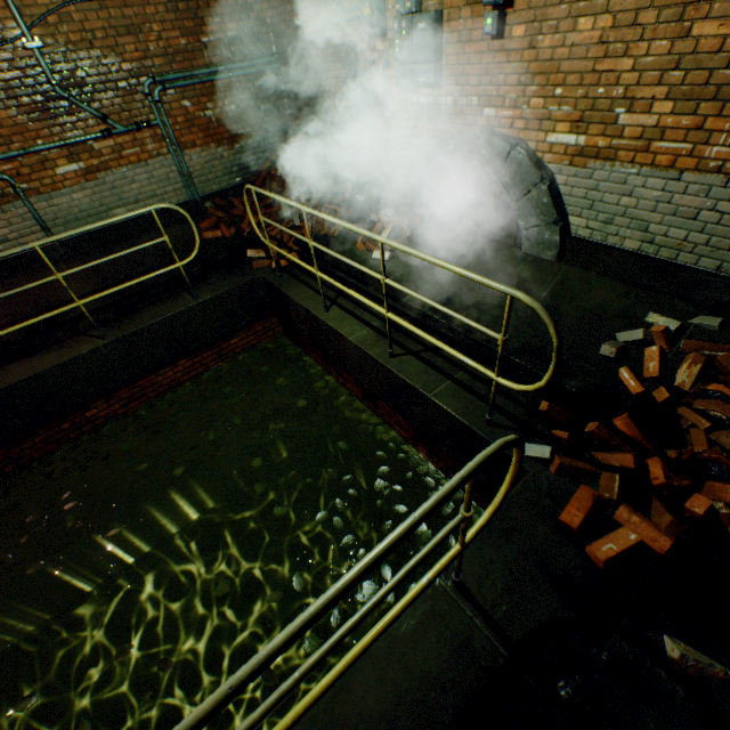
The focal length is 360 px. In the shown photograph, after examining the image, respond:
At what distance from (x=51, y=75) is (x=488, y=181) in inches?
231

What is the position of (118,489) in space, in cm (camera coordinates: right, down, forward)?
(-404, 205, 598)

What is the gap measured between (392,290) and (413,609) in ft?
11.4

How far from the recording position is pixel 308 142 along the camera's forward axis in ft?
22.1

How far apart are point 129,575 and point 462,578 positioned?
7152 mm

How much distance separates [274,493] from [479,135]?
24.1 ft

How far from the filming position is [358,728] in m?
1.85

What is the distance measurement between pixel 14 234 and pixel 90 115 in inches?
81.8

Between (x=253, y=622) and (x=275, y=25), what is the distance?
33.9 feet

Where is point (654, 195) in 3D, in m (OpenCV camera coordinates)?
(2.56, -1.50, 3.23)

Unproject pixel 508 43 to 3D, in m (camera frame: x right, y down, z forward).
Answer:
(1.39, -3.11, 3.53)

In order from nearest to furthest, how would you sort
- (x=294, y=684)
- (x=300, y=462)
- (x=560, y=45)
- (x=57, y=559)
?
(x=294, y=684), (x=560, y=45), (x=57, y=559), (x=300, y=462)

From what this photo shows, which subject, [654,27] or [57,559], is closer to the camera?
[654,27]

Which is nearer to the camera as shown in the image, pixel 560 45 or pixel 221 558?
pixel 560 45

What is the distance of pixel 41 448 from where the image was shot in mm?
4949

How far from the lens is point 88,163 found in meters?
5.54

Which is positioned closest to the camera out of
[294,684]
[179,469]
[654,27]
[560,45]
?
[294,684]

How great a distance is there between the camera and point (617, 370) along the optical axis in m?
3.21

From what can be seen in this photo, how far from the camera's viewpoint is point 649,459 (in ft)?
8.71

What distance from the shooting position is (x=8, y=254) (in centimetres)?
384

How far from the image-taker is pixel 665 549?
2.23 meters

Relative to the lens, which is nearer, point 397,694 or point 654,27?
point 397,694

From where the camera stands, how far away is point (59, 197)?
5.53 m
